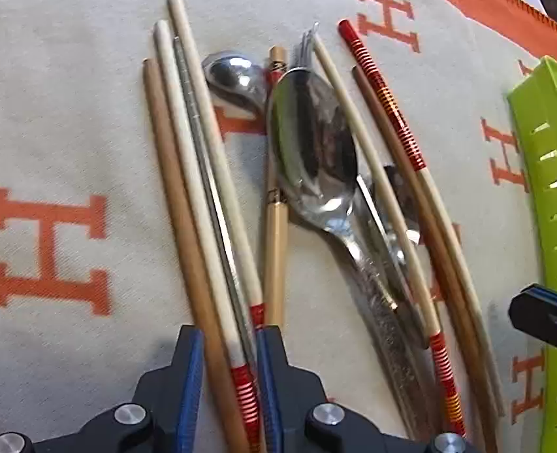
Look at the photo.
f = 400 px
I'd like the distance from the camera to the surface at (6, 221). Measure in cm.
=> about 12 centimeters
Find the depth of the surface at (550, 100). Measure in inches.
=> about 8 inches
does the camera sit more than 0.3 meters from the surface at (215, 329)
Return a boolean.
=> false
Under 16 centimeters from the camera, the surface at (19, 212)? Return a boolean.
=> true
